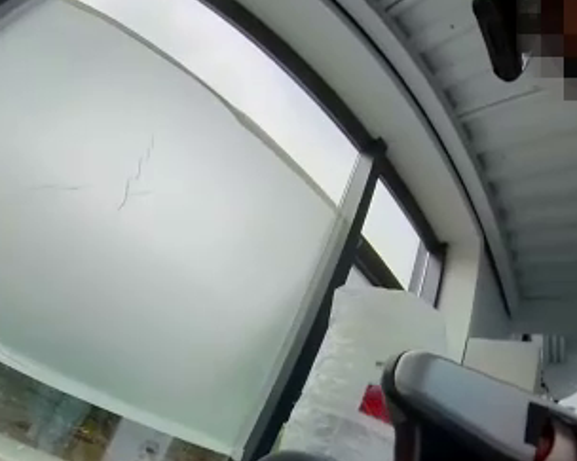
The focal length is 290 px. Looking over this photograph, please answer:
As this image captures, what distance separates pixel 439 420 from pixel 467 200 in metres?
2.041

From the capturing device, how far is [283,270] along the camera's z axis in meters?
1.151

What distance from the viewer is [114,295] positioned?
0.722 metres

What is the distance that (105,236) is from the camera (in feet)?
2.464

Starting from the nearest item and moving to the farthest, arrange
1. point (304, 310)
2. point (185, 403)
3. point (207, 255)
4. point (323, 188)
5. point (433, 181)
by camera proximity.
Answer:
point (185, 403) → point (207, 255) → point (304, 310) → point (323, 188) → point (433, 181)

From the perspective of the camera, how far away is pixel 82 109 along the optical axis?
803mm

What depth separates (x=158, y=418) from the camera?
69.2cm

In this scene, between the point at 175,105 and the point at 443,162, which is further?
the point at 443,162

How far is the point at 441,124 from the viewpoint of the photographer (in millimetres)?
1591

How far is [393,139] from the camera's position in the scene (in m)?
1.674

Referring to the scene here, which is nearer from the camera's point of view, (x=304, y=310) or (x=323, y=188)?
(x=304, y=310)

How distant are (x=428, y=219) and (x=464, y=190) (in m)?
0.302

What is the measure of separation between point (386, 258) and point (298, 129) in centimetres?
85.9

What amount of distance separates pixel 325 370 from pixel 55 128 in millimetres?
1014

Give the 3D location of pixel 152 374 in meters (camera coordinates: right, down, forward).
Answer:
(-0.407, 0.427, 0.723)

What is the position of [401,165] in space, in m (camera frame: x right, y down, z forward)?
(0.667, -0.397, 1.788)

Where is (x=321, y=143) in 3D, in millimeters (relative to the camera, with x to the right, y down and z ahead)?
(170, -437, 1519)

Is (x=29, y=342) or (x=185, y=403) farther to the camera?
(x=185, y=403)

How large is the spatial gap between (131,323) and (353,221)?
1.030 m

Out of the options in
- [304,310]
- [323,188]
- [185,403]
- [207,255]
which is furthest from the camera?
[323,188]

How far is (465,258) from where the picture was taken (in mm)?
1882

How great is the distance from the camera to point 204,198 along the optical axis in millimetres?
999

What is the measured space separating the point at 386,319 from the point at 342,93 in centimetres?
139.6
